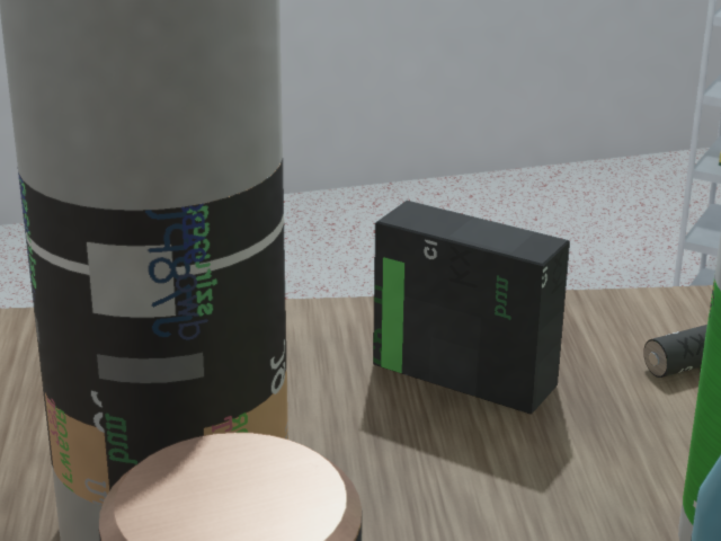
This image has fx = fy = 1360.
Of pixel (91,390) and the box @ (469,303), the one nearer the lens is pixel (91,390).
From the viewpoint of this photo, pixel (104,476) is 46.4 centimetres away.
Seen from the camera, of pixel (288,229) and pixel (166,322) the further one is pixel (288,229).
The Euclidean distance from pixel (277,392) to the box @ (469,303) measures 13.9 centimetres.
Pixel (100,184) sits 41.2 centimetres from the camera.
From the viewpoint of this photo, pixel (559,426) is 59.1 centimetres away.
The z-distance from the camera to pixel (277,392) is 47.9 centimetres.
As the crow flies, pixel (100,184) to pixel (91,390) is 7.6 centimetres.
